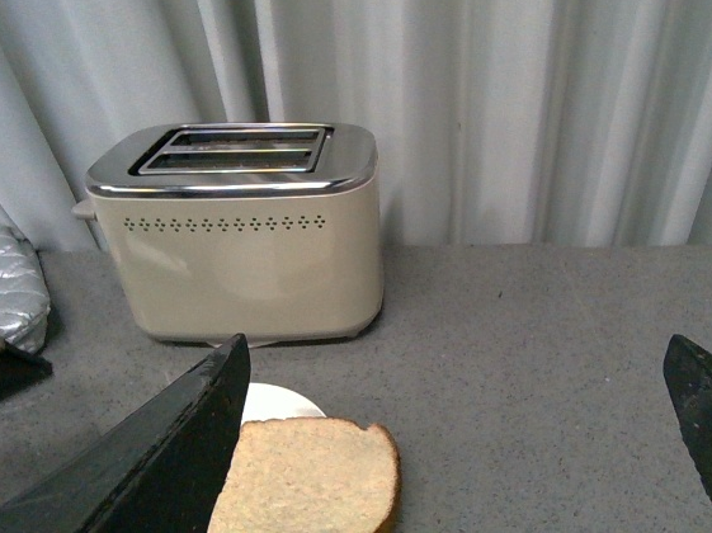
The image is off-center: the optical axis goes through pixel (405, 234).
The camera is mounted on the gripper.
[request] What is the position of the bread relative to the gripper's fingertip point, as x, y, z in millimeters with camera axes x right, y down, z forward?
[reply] [-78, 149, 258]
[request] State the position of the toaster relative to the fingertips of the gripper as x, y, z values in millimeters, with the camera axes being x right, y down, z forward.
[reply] [-147, -28, 324]
